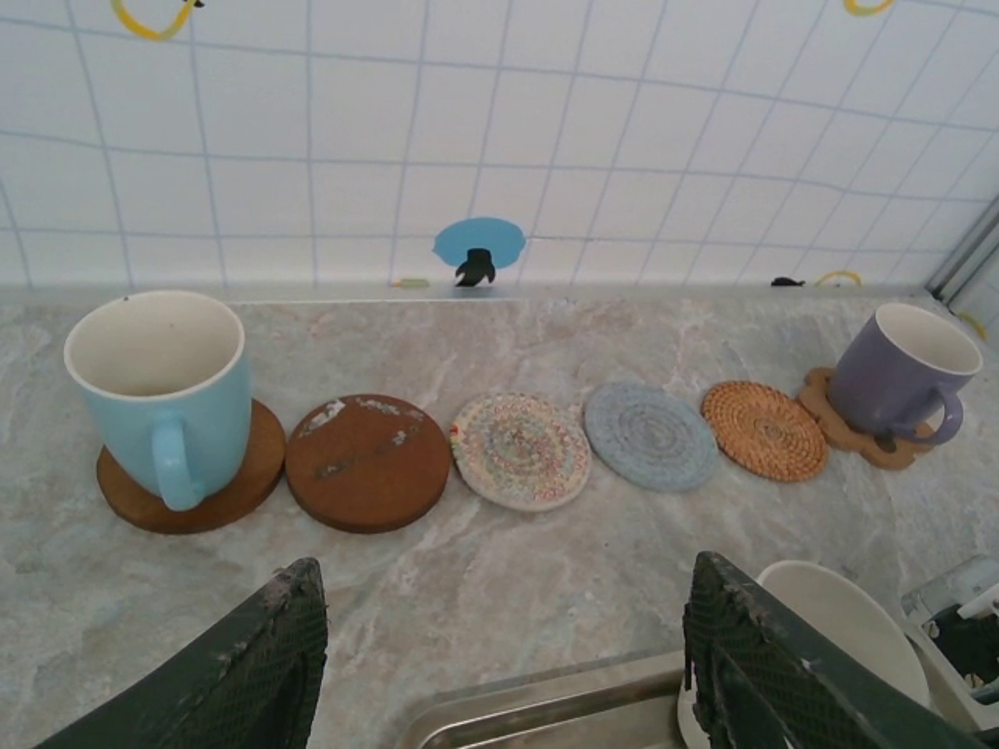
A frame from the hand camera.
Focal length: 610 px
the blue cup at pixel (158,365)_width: 8 cm
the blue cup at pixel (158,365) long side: 12 cm
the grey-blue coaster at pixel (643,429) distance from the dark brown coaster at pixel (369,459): 21 cm
